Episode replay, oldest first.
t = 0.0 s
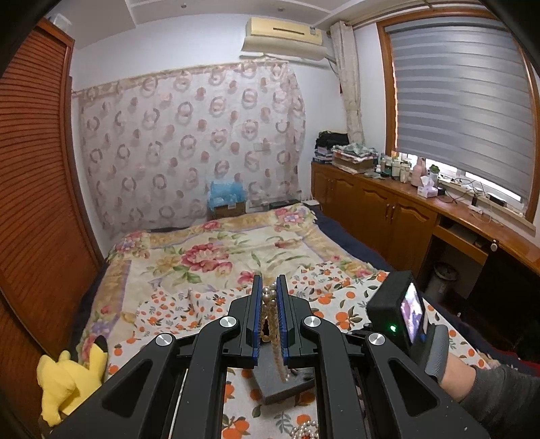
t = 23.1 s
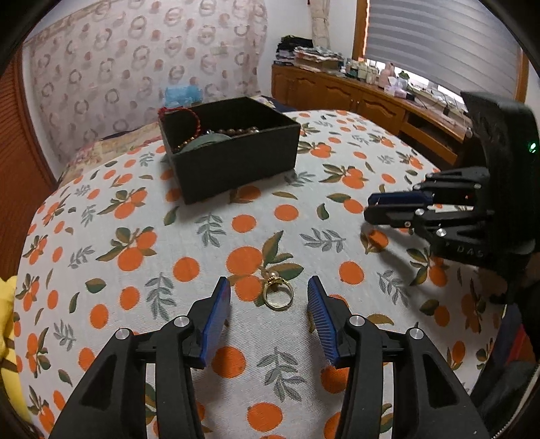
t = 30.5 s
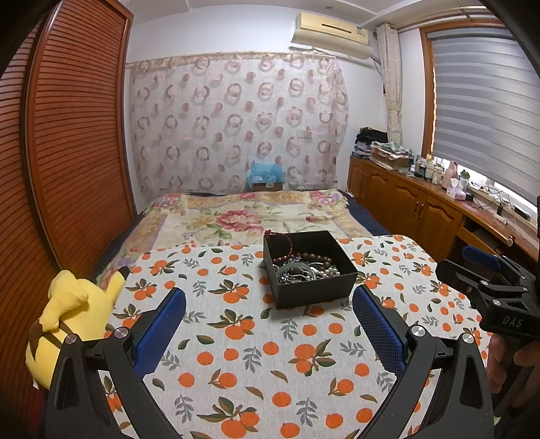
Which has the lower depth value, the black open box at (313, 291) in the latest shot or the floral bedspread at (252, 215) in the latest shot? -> The black open box
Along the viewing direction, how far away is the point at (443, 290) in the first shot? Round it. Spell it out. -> Four feet
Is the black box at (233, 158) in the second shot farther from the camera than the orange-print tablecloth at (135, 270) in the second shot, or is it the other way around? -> The black box
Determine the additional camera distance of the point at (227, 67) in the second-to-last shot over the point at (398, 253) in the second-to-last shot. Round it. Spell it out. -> Four feet
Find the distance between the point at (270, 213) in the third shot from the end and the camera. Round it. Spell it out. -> Five feet
